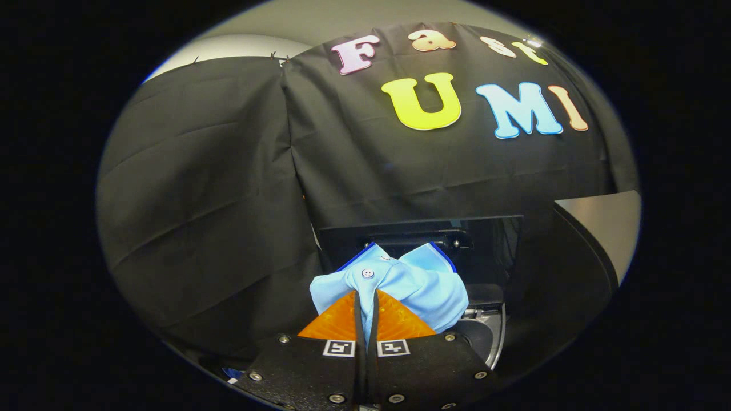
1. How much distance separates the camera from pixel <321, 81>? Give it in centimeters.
66.5 cm.
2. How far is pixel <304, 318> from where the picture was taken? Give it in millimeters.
677 mm.
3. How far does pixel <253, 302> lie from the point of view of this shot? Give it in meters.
0.542 m.
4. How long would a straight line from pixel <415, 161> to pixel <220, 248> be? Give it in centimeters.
82.7 cm.
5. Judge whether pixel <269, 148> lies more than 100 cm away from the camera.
No.
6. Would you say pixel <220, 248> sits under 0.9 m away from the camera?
Yes.
